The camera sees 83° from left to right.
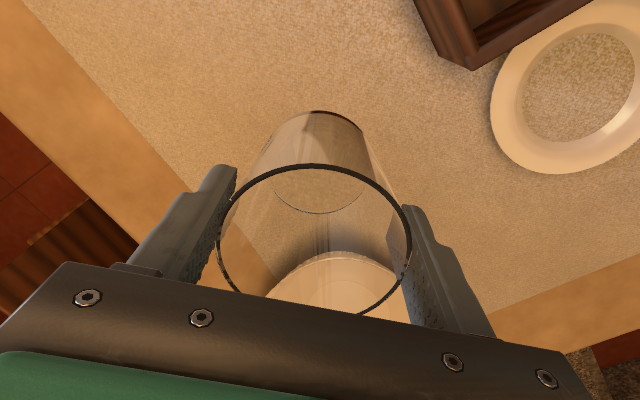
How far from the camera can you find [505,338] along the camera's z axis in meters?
0.795

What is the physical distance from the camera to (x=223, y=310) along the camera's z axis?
71 millimetres

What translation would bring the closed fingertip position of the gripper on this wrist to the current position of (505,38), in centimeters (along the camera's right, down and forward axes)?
(19.9, -17.4, 22.3)

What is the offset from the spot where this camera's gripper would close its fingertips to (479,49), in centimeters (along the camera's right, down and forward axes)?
(17.5, -16.6, 23.1)

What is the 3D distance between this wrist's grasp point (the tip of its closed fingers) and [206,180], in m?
0.050

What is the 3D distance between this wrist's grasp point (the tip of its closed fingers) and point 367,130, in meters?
0.432

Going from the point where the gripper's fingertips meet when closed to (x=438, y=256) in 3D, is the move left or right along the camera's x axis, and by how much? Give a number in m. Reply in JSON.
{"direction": "right", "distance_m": 0.044}

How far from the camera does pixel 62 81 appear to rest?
0.554 m

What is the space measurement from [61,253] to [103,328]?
91.8 centimetres

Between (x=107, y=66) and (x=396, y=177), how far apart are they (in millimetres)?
476

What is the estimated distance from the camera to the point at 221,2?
0.495 metres

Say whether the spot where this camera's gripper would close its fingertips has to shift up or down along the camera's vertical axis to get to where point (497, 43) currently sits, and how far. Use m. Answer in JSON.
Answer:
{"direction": "up", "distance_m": 0.170}

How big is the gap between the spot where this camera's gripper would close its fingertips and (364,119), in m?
0.428

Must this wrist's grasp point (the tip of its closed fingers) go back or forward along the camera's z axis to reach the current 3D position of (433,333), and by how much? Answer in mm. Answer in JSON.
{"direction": "back", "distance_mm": 86}

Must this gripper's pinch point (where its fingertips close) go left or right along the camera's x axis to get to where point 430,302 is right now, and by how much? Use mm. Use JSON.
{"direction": "right", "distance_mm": 36}

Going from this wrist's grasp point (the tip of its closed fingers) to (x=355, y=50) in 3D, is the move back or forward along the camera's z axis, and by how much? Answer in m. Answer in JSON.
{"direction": "forward", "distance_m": 0.356}

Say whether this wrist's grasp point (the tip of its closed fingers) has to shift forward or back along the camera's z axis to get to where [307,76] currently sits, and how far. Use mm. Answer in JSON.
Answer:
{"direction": "forward", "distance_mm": 374}

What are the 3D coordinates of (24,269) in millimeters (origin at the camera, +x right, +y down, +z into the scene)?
(-586, 138, 721)

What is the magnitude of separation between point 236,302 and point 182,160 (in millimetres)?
578

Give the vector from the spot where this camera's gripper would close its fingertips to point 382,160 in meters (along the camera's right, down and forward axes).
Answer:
(0.104, -0.067, 0.434)
